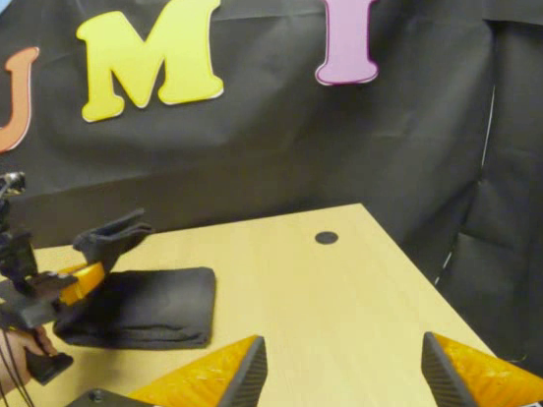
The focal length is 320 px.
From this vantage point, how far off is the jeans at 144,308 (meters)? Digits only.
0.541
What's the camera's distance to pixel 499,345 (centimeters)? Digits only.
83.0
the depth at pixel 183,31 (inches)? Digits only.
24.1
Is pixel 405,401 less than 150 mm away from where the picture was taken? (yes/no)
no
